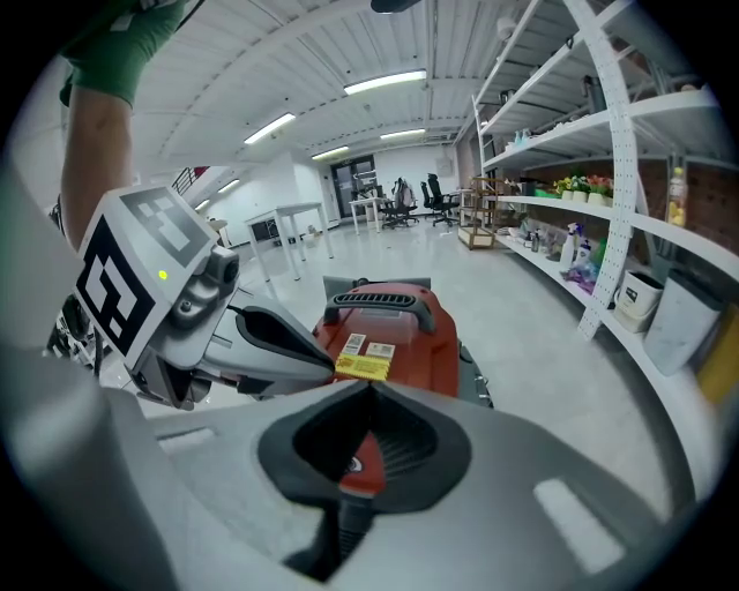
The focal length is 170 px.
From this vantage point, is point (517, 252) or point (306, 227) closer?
point (517, 252)

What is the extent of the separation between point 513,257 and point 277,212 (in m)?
2.33

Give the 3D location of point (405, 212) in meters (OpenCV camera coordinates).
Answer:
(0.816, -1.966, 3.871)

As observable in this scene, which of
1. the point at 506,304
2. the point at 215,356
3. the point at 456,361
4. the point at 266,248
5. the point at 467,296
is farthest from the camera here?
the point at 266,248

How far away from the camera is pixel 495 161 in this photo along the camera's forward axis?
1300 mm

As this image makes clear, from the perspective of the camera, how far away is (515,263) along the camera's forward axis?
1.34m

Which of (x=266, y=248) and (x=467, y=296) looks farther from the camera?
(x=266, y=248)

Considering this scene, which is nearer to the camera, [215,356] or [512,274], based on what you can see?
[215,356]

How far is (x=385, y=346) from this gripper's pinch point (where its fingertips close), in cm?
8.4

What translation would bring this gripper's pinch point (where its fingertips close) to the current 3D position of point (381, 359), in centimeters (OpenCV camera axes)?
(1.7, 1.4, 6.8)

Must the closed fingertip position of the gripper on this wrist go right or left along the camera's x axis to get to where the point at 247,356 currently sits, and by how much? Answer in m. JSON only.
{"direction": "left", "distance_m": 0.073}

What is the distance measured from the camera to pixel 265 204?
15.621 feet

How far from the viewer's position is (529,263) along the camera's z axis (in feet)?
4.22

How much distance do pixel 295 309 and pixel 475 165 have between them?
374.9 cm

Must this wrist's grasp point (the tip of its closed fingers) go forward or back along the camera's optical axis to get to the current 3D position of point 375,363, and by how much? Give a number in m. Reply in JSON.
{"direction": "forward", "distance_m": 0.064}

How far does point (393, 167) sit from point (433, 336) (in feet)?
21.30

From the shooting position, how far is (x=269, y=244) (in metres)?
4.80

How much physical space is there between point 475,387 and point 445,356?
0.09 m

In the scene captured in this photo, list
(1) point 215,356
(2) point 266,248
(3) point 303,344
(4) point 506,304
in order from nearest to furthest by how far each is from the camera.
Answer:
(1) point 215,356
(3) point 303,344
(4) point 506,304
(2) point 266,248

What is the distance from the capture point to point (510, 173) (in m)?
1.79

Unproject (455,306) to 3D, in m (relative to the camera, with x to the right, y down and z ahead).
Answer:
(0.489, 0.064, 0.955)

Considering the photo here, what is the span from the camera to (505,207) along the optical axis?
6.110ft

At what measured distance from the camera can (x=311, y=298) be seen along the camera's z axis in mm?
1333

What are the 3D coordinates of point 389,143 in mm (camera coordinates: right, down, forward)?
(570, -4782, 4435)

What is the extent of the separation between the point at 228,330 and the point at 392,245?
98.28 inches

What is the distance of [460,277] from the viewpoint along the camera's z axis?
125.3 centimetres

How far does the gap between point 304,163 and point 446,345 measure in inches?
244.58
